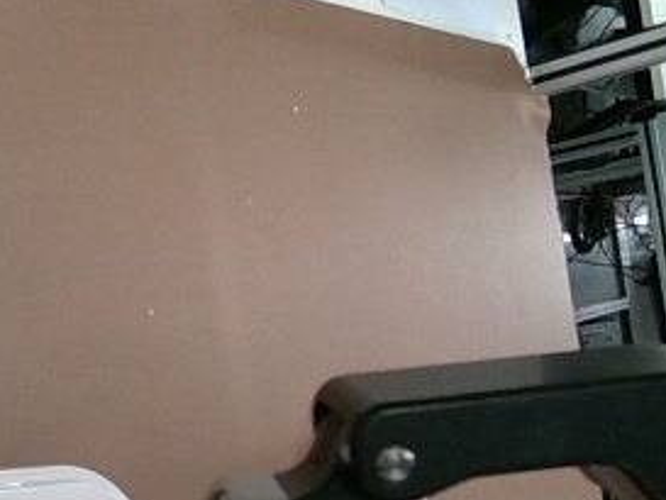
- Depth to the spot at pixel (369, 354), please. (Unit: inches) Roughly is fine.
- The spot at pixel (369, 354) has a depth from the camera of 38 inches.
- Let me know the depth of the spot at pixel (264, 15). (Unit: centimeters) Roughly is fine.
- The distance between the lens and the spot at pixel (264, 15) is 91 centimeters.
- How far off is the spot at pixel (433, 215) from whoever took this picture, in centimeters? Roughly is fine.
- The spot at pixel (433, 215) is at a depth of 111 centimeters.
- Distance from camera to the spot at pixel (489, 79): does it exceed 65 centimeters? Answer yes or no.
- yes
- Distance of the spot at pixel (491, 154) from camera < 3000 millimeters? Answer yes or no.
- yes
